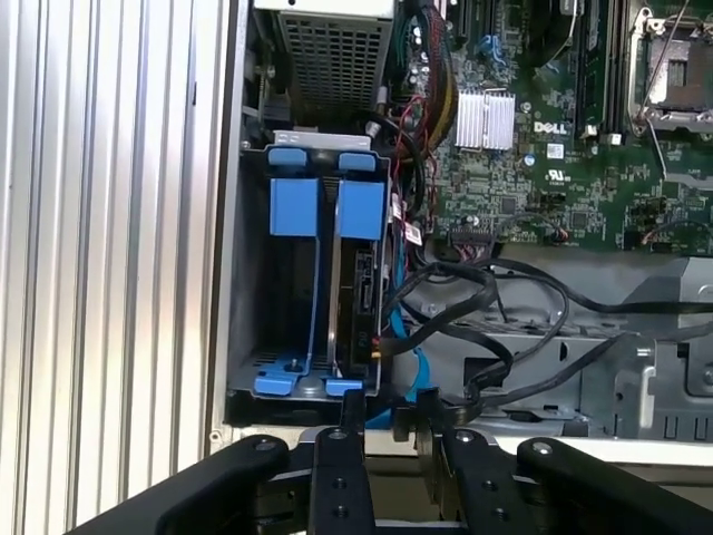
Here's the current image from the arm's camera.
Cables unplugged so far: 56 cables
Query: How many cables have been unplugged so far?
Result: So far, 56 cables have been unplugged.
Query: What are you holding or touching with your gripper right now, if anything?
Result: Possibly a cable, but it's hard to tell
Query: Range to the point at (676, 450)? Answer in centimeters. A rough figure will do.
Result: 19cm
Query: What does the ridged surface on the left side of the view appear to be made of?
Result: It appears to be made of metal.
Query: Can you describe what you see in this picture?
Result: An open Dell computer shows a green circuit board, a drive bay with blue plastic parts and a tangle of cables, with a black gripper at the bottom and a ridged silvery surface on the left.
Query: I need to know which of the spot at pixel (361, 293) and the point at (205, 39) is farther from the camera.
Result: The point at (205, 39)
